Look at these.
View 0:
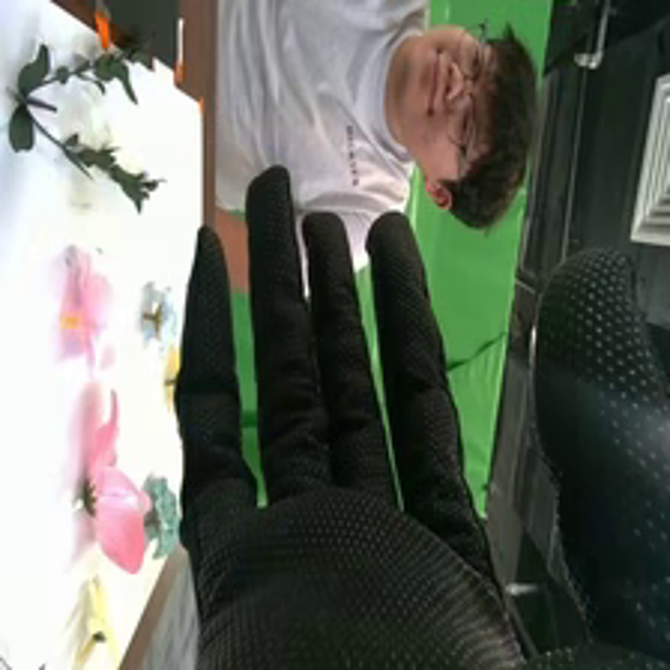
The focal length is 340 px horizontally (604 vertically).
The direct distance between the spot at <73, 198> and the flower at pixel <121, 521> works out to 13.0 cm.
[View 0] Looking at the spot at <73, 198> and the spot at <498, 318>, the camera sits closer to the spot at <73, 198>.
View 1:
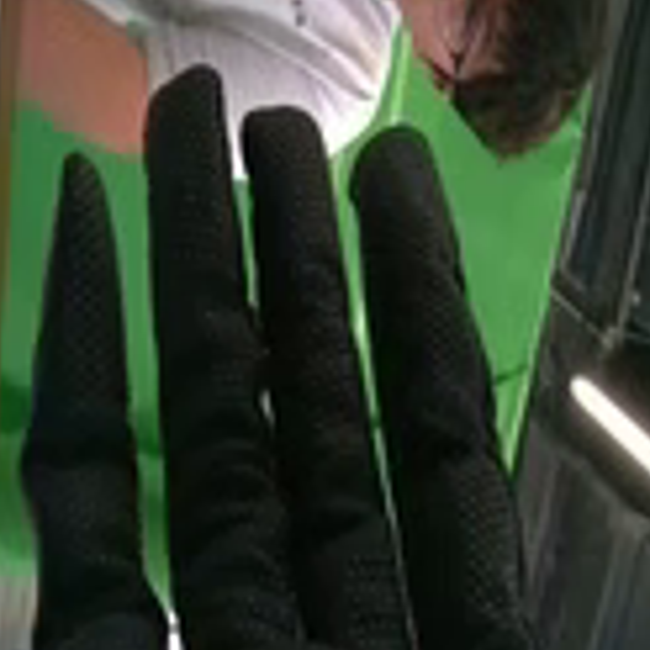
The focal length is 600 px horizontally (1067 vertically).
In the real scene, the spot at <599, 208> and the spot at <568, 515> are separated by 78.2 cm, point to point.
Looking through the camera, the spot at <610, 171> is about 268.6 cm away.
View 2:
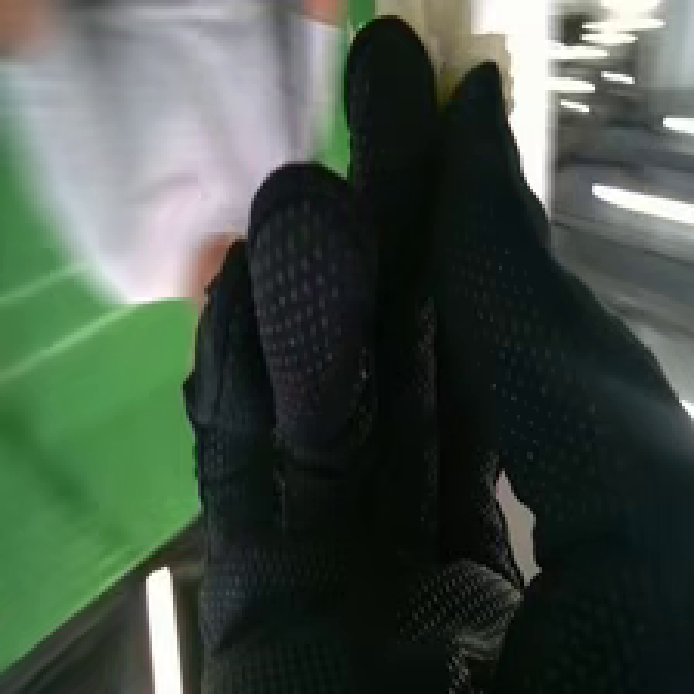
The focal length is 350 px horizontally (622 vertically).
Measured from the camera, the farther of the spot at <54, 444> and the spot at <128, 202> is the spot at <54, 444>.
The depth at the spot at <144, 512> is 132.7 cm.
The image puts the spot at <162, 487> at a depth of 134.2 cm.
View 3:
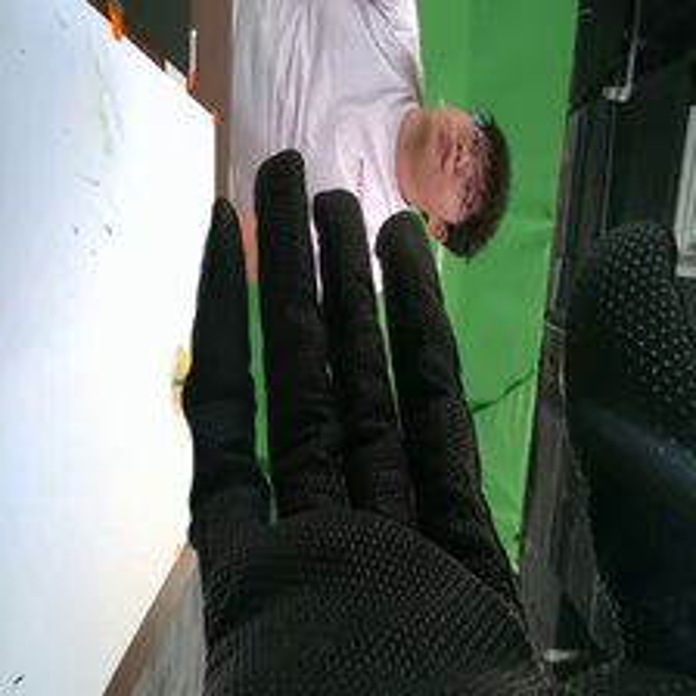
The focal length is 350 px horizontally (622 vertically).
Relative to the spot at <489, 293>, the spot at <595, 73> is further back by 78.1 cm.
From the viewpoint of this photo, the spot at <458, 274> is 150.6 cm away.
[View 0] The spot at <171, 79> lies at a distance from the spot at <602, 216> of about 247.2 cm.
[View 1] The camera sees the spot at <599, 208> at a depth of 271.7 cm.
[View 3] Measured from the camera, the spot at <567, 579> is 232.9 cm away.
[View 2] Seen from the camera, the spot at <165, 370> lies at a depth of 131.1 cm.
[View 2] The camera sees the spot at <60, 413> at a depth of 117.1 cm.
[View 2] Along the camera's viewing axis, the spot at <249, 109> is 68.2 cm out.
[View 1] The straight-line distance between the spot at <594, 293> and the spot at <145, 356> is 202.7 cm.
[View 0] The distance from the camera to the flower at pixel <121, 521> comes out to 24.4 cm.
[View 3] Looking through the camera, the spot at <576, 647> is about 223.2 cm away.
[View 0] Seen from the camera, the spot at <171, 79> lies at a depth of 34.2 cm.
